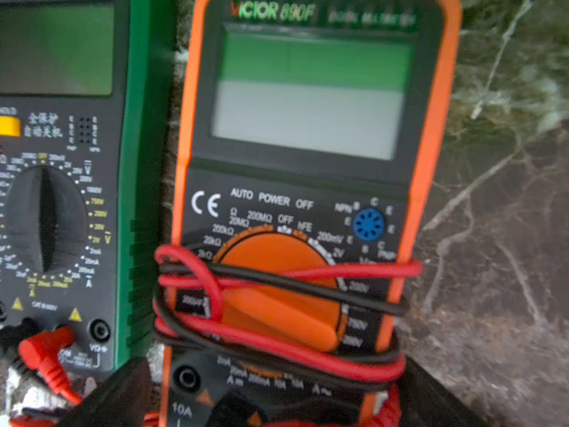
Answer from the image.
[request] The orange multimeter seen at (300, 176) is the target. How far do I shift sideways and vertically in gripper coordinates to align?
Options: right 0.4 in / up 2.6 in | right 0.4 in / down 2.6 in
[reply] right 0.4 in / up 2.6 in
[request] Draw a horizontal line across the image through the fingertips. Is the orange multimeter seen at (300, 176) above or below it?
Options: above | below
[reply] above
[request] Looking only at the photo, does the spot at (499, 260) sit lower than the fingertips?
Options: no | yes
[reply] no
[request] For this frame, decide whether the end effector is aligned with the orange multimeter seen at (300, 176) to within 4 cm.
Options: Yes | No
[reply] No
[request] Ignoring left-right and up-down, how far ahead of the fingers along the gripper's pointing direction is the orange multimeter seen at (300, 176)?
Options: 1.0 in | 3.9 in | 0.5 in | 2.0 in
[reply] 0.5 in
